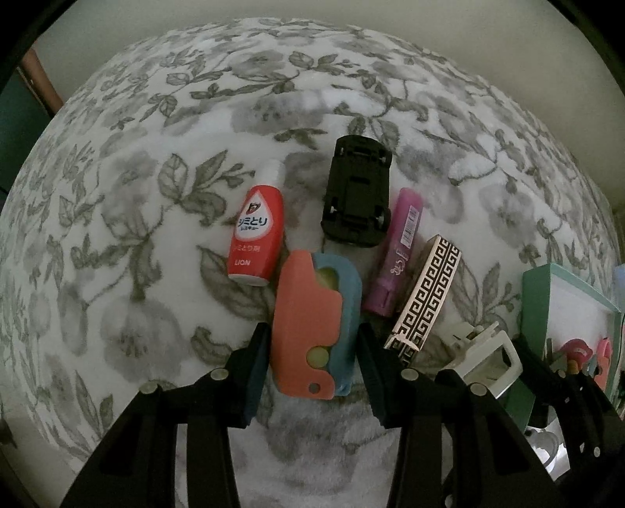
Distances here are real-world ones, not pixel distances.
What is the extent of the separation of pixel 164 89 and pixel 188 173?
0.525 feet

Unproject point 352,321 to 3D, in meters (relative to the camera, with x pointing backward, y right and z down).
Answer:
(-0.110, 0.019, 0.025)

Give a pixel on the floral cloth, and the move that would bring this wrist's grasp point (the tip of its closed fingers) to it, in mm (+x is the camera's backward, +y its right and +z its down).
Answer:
(117,235), offset (-2, -142, -59)

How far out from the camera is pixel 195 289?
12.7cm

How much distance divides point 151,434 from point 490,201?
0.241 metres

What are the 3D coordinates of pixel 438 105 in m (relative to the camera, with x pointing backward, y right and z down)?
(-0.175, 0.126, -0.163)

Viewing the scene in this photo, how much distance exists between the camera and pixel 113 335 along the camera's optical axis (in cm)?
11.6

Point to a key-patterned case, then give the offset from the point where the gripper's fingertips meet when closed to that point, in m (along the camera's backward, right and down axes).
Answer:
[428, 293], offset (0.013, 0.062, -0.021)

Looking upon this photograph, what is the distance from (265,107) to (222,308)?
0.148 meters

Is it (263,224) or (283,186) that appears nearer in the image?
(263,224)

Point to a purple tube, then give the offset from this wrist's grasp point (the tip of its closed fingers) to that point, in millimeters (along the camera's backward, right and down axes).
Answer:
[399, 250], offset (6, 48, -44)

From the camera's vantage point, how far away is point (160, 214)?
0.450 ft

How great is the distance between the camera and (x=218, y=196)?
0.141m

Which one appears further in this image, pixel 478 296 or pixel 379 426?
pixel 478 296

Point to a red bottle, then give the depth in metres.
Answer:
(256, 231), 0.117 metres

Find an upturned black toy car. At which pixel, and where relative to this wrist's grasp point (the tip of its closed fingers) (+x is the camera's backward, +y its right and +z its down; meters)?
(358, 195), offset (0.014, 0.024, -0.071)

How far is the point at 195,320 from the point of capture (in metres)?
0.123

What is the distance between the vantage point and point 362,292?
13.0 cm

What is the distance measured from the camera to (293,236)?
137mm

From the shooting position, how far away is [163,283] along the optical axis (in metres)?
0.127

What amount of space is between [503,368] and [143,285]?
0.229 meters

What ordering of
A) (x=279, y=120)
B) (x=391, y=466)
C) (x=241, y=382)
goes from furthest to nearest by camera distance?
(x=279, y=120), (x=391, y=466), (x=241, y=382)
